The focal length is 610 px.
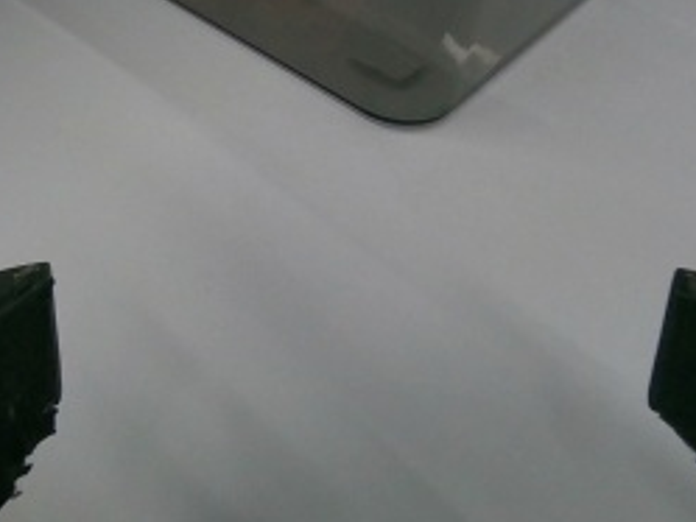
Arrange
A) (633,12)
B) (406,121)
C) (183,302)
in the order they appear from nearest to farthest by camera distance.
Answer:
(183,302)
(406,121)
(633,12)

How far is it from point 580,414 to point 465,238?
5.5 cm

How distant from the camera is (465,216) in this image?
0.181 meters

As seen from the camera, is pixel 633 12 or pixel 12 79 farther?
pixel 633 12

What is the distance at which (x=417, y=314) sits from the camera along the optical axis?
0.524ft

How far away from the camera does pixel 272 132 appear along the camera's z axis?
0.193 metres

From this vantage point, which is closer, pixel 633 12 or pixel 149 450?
pixel 149 450

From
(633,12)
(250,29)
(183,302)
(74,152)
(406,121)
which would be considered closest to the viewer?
(183,302)

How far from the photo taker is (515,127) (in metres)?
0.207

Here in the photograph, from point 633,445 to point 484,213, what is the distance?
0.234 feet

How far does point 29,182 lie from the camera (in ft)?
0.561

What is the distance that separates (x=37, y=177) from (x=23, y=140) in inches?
0.69

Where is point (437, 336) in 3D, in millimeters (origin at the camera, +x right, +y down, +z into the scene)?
(22, 19, 157)

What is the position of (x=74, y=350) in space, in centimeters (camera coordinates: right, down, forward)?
(-6.6, 2.2, 14.2)

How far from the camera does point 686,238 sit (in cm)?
18.6

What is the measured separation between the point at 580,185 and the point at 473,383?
3.17 inches

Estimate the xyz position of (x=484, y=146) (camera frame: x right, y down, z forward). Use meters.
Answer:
(0.044, -0.037, 0.200)

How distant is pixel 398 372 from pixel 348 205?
5.4 centimetres

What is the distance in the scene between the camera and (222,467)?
131 mm

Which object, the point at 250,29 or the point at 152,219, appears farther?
the point at 250,29

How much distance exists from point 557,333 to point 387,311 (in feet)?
0.144

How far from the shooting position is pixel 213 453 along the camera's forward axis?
0.434 feet

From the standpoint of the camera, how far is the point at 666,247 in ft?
0.602
